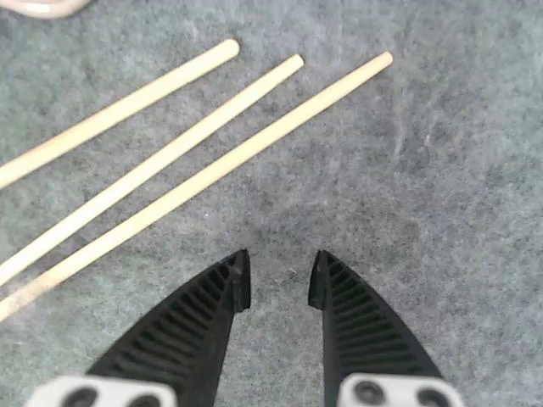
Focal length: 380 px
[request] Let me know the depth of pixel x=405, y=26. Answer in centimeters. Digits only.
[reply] 13.4
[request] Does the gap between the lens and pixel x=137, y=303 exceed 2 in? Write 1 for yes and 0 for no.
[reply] 1
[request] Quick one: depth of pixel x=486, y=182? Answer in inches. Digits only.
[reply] 5.7
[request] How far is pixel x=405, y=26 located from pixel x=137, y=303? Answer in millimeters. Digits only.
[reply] 136
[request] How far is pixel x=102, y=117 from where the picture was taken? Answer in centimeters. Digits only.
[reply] 13.0
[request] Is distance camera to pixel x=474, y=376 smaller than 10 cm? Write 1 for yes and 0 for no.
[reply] 0
